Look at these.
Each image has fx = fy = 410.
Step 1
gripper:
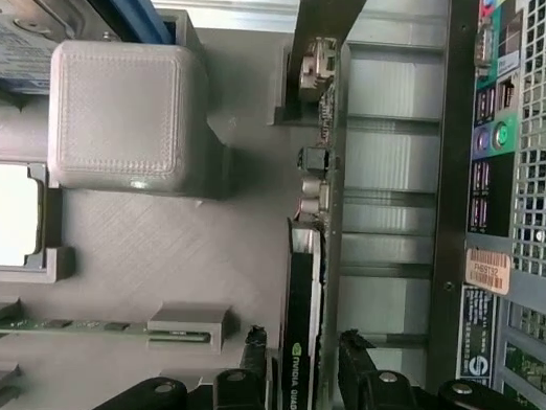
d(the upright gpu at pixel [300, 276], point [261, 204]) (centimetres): 8.1
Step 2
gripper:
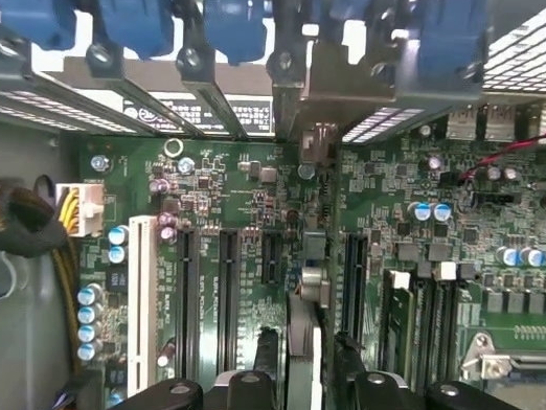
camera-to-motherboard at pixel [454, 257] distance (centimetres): 20.1
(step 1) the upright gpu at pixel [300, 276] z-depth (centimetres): 14.6
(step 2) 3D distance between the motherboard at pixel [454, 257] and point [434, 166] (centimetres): 4.8
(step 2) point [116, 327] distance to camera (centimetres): 20.4
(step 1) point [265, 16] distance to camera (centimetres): 22.7
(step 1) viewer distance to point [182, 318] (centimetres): 20.5
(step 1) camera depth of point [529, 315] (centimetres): 18.7
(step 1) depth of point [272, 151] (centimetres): 22.1
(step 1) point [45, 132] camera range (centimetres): 21.8
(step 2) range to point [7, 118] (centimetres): 15.0
